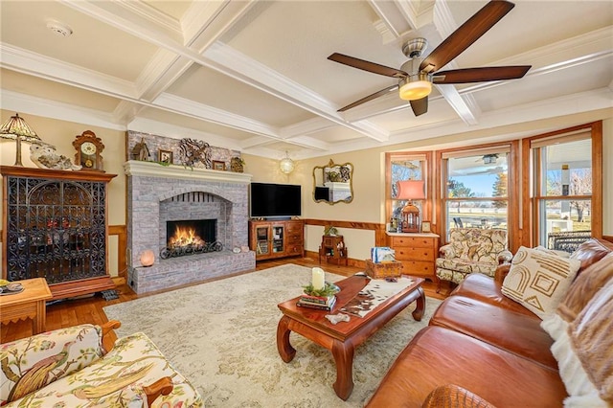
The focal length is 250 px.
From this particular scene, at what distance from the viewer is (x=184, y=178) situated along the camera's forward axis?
4215mm

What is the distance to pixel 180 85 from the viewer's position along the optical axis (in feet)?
9.15

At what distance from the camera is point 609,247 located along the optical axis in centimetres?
183

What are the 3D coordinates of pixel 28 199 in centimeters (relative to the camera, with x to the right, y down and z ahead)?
(-312, -5, 283)

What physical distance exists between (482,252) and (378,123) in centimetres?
245

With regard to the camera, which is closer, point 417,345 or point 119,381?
point 119,381

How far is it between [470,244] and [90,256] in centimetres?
524

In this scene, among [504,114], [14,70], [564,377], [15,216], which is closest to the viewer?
[564,377]

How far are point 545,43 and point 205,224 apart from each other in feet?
16.9

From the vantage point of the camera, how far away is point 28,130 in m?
2.61

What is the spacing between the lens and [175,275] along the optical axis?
12.5 ft

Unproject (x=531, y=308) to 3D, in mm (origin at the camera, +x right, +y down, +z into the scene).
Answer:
(1638, 765, 1841)

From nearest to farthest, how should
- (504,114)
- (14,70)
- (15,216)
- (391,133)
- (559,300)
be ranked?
1. (559,300)
2. (14,70)
3. (15,216)
4. (504,114)
5. (391,133)

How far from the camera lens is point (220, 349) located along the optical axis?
2.13 metres

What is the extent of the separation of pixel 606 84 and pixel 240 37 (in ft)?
12.4

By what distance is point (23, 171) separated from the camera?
2738 mm

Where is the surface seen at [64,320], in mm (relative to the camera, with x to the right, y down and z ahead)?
(-2565, 1234, 2678)

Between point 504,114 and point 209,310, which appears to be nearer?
point 209,310

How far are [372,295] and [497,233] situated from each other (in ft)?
8.87

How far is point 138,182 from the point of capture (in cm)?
372

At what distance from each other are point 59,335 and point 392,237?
4.14 meters

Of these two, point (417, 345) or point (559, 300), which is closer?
point (417, 345)

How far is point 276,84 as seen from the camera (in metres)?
2.56
